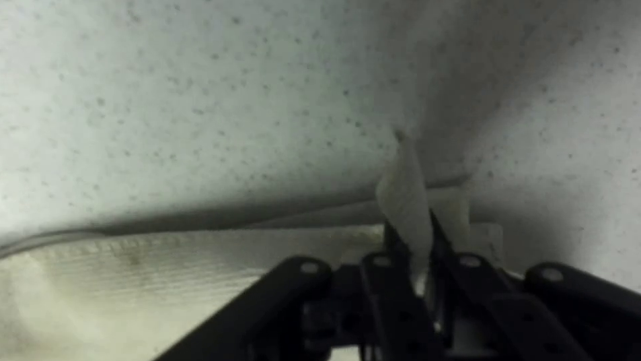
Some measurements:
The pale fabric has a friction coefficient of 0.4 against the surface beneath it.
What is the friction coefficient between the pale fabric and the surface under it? The friction coefficient is 0.4.
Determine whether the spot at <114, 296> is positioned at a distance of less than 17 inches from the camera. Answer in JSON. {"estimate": true}
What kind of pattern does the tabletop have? Small dark speckles
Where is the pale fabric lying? The pale fabric is lying on the light speckled surface.
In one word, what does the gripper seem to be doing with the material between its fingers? Grasping
